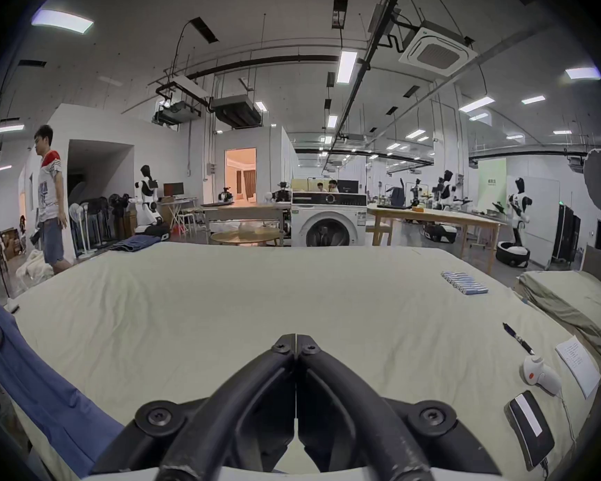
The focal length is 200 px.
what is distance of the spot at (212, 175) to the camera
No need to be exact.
approximately 6.1 meters
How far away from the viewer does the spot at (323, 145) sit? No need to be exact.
approximately 8.4 meters
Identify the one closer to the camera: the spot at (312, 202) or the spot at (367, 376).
the spot at (367, 376)
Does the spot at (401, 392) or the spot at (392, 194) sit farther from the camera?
the spot at (392, 194)
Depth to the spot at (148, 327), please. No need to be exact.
approximately 0.3 meters
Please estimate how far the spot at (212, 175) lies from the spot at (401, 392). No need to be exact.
approximately 7.2 meters
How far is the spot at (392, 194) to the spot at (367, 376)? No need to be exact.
approximately 2.1 meters
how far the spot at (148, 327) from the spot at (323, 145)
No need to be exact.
approximately 9.4 meters
